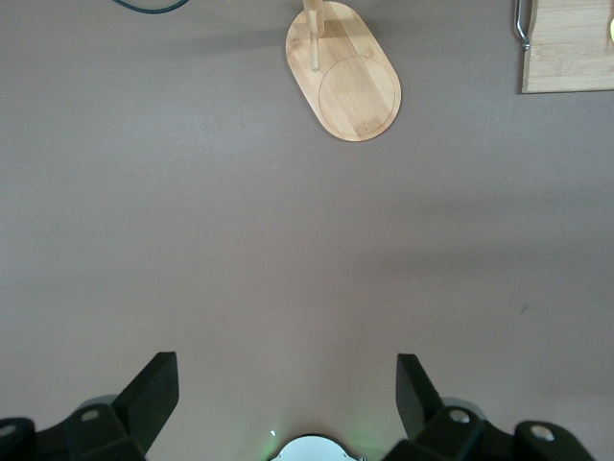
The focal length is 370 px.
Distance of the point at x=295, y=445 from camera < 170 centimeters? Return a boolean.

True

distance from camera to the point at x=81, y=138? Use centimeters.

I'd say 62.6 centimeters.

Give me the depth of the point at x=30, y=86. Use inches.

Around 24.1 inches.

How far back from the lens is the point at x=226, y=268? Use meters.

Roughly 0.658 meters from the viewpoint.

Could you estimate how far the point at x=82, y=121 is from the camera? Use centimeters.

Its depth is about 62.0 centimeters.

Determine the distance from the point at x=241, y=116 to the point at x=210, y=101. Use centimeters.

Around 5.6 centimeters.

